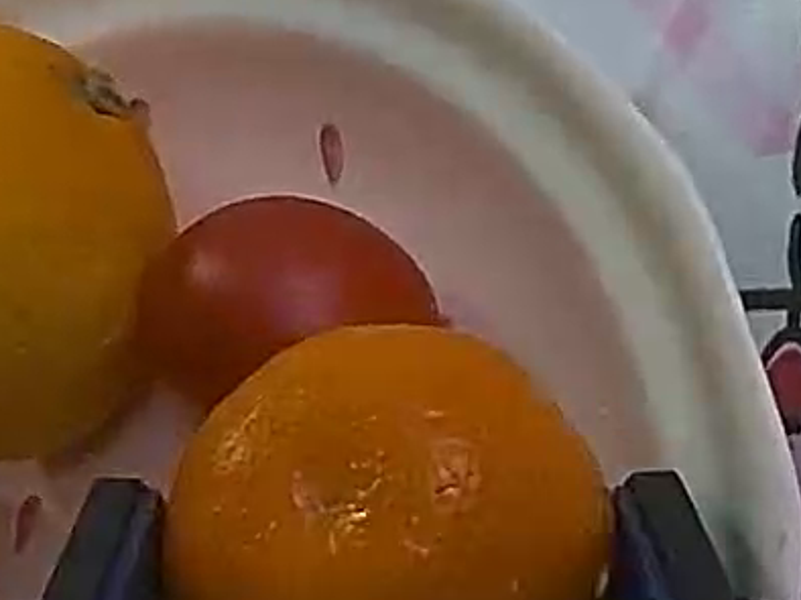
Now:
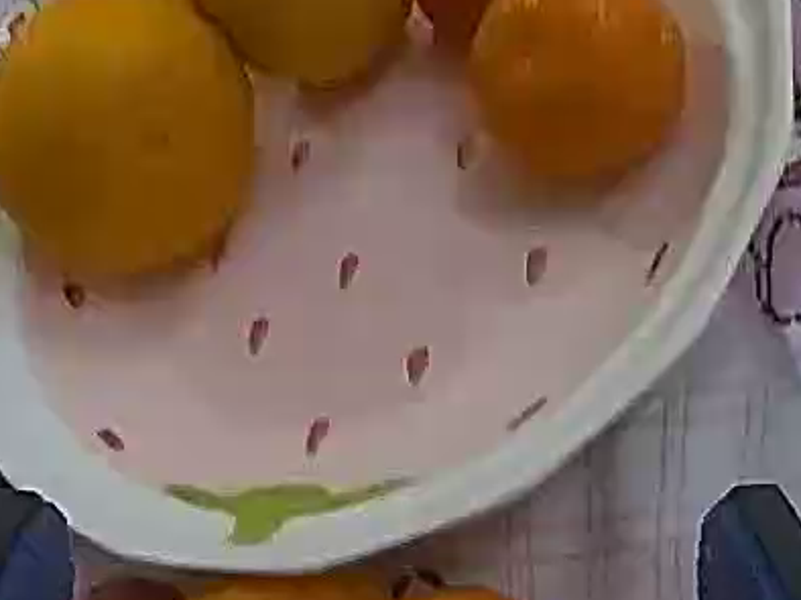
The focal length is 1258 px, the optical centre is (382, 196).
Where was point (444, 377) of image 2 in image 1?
out of view
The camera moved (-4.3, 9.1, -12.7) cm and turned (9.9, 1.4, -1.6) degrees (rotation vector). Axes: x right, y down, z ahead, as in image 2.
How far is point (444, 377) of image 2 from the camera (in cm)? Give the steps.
In image 1: out of view, so can't triangulate
Depth by eye ≈ 25.1 cm
